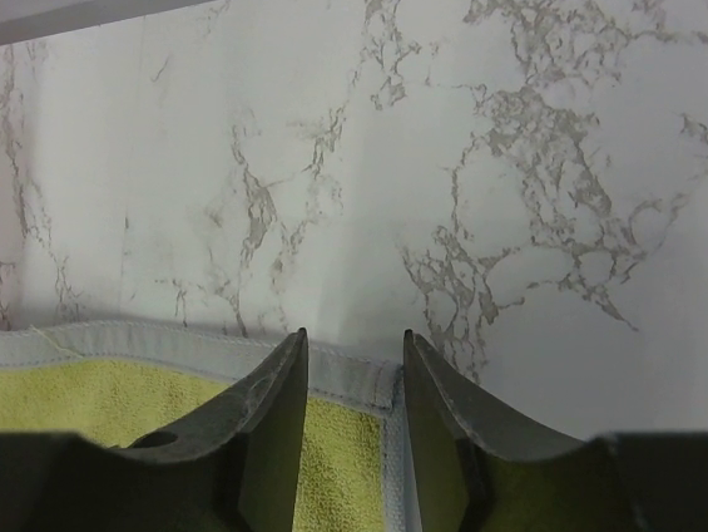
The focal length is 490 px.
- Please tell me the depth of the surface at (74, 297) as seen from the camera.
[A] 89 cm
[B] 23 cm
[C] 45 cm
[D] 12 cm
- B
- i need the depth for the surface at (390, 505)
[A] 15 cm
[B] 7 cm
- A
- Depth estimate for the surface at (405, 428), please.
[A] 131 cm
[B] 15 cm
[C] 63 cm
[D] 31 cm
- B
- Please report the distance between the lens and the surface at (439, 266).
[A] 15 cm
[B] 9 cm
- A
- Report the depth value at the surface at (99, 126).
[A] 16 cm
[B] 23 cm
[C] 33 cm
- B
- distance from camera to the surface at (437, 453)?
[A] 18 cm
[B] 26 cm
[C] 12 cm
[D] 9 cm
- D
